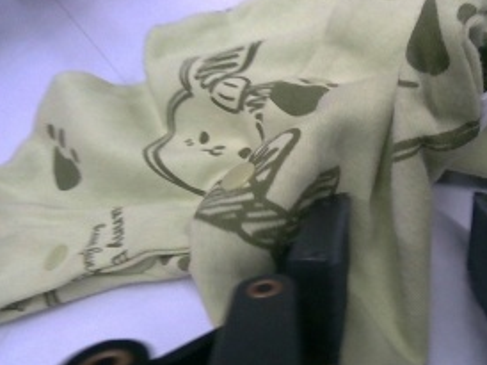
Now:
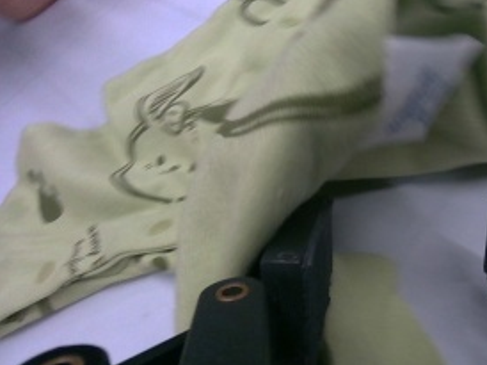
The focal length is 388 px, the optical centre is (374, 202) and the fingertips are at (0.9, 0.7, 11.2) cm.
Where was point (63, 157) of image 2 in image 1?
[93, 118]
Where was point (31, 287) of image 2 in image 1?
[38, 273]
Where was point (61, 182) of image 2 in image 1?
[86, 147]
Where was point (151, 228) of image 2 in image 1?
[187, 225]
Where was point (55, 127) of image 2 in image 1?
[91, 78]
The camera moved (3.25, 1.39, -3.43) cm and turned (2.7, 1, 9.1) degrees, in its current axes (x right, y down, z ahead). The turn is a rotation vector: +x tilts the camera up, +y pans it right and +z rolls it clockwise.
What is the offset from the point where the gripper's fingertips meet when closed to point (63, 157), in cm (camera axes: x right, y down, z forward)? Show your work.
In image 1: (93, 118)
Lens distortion: small
Corrected for the turn = (93, 118) rotated by (-2.7, -1, -9.1) degrees = (76, 182)
Shift in y = 182 − 157 = 25 px
Pixels from centre = 182 − 202 = -20 px
Depth = (focal length × move down − pixels from centre × move ahead) ÷ shift = (388 × 1.39 − (-20) × (-3.43)) ÷ 25 = (539.32 − 68.6) ÷ 25 = 470.72 ÷ 25 = 18.8 cm
Right of the camera ≈ -15.3 cm
Down from the camera ≈ -2.2 cm
From the fingertips = (right, down, depth) − fingertips = (-15.3, -2.2, 18.8) − (0.9, 0.7, 11.2) = (-16.2, -2.9, 7.6) cm
Between the fingers? no
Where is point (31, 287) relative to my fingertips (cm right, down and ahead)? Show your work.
In image 1: (38, 273)
Lens distortion: small
Corrected for the turn = (38, 273) rotated by (-2.7, -1, -9.1) degrees = (39, 348)
Shift in y = 348 − 287 = 61 px
Pixels from centre = 348 − 202 = 146 px
Depth = (focal length × move down − pixels from centre × move ahead) ÷ shift = (388 × 1.39 − 146 × (-3.43)) ÷ 61 = (539.32 − (-500.78)) ÷ 61 = 1040.1 ÷ 61 = 17.1 cm
Right of the camera ≈ -15.3 cm
Down from the camera ≈ 3.8 cm
From the fingertips = (right, down, depth) − fingertips = (-15.3, 3.8, 17.1) − (0.9, 0.7, 11.2) = (-16.2, 3.1, 5.9) cm
Between the fingers? no
